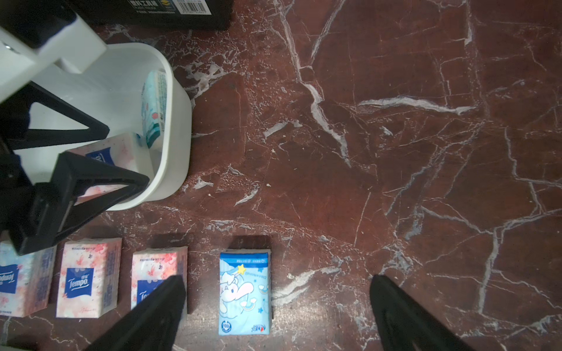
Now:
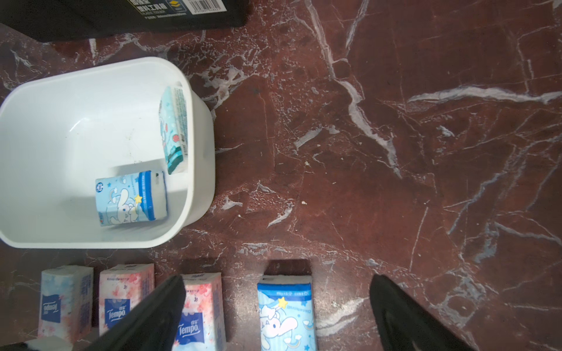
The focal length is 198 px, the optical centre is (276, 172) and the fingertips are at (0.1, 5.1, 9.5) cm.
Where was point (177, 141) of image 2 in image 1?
[155, 118]
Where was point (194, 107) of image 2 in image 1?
[174, 91]
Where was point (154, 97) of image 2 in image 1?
[139, 81]
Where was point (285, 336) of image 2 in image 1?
[242, 300]
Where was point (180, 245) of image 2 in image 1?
[150, 221]
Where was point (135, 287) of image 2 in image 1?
[100, 256]
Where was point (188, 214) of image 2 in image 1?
[160, 182]
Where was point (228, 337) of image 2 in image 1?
[189, 309]
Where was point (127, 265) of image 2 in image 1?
[94, 239]
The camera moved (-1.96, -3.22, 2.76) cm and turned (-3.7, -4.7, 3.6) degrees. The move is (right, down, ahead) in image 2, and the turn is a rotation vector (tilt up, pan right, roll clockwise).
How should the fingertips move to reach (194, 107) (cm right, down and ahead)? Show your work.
Match in image 1: (174, 91)
Lens distortion: small, but non-square pixels can throw off triangulation
Depth by eye ~ 17.9 cm
Right of the camera ~ -7.4 cm
Down from the camera ~ -5.5 cm
From the fingertips = (right, down, depth) - fingertips = (-7.4, -5.5, 17.9) - (0.1, 5.1, 9.5) = (-7.5, -10.6, 8.4) cm
Between the fingers? no
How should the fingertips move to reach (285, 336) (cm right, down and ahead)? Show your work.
Match in image 1: (242, 300)
Lens distortion: small
Without the rotation = (242, 300) rotated by (3.7, 4.7, -3.6) degrees = (267, 283)
Parallax in y = 283 - 336 = -53 px
Pixels from centre = 283 - 172 = 111 px
Depth = (focal length * move down - pixels from centre * move ahead) / parallax = (198 * (-3.22) - 111 * 2.76) / (-53) = (-637.56 - 306.36) / (-53) = -943.92 / (-53) = 17.8 cm
Right of the camera ~ 0.9 cm
Down from the camera ~ 13.8 cm
From the fingertips = (right, down, depth) - fingertips = (0.9, 13.8, 17.8) - (0.1, 5.1, 9.5) = (0.8, 8.7, 8.3) cm
Between the fingers? no
